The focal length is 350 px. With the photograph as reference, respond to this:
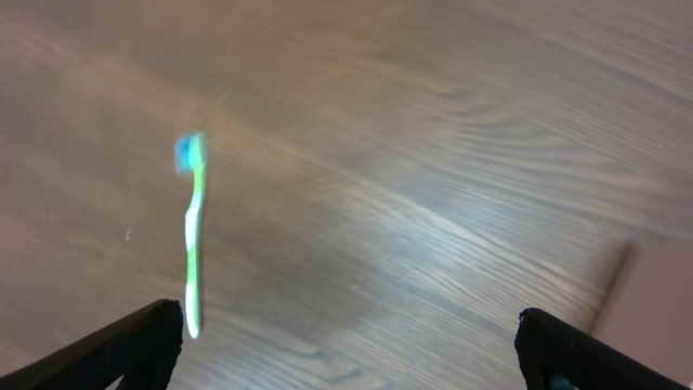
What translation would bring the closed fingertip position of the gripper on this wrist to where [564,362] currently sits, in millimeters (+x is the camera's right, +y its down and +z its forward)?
(48, 2, -20)

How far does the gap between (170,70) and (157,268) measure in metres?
0.198

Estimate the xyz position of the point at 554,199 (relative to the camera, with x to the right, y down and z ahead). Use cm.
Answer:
(20.1, 0.4, 33.9)

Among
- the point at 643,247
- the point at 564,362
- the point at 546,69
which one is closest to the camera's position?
the point at 564,362

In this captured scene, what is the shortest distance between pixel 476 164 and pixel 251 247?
23.2 centimetres

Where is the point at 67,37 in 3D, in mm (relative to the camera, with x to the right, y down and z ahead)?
(-291, -164, 362)

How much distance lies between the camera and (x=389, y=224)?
1.106ft

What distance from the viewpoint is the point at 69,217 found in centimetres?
34.0

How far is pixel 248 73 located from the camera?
1.165 ft

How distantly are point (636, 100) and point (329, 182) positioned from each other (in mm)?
318

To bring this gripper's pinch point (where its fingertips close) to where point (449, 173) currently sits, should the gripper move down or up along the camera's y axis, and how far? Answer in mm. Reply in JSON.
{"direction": "up", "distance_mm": 55}

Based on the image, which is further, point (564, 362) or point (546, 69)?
point (546, 69)

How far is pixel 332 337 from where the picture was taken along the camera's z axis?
1.069ft

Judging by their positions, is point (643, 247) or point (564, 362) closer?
point (564, 362)

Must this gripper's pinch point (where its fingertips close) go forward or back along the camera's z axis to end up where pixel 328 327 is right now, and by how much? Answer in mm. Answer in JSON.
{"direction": "forward", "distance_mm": 232}

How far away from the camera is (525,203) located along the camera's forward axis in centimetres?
33.9

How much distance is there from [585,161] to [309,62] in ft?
0.956

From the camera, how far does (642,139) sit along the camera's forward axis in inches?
13.57

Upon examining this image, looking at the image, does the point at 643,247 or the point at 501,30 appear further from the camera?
the point at 501,30

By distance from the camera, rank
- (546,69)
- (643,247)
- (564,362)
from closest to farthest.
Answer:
(564,362) → (643,247) → (546,69)

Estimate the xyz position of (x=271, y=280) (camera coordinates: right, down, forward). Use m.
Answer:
(-0.072, 0.080, 0.332)

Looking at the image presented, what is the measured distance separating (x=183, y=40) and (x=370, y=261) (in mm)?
294

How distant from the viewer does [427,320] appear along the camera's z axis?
12.87 inches

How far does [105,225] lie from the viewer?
13.36 inches

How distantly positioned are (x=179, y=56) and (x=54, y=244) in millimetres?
221

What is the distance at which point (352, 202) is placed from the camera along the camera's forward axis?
34.0 centimetres

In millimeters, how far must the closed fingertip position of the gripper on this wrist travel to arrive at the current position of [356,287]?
241
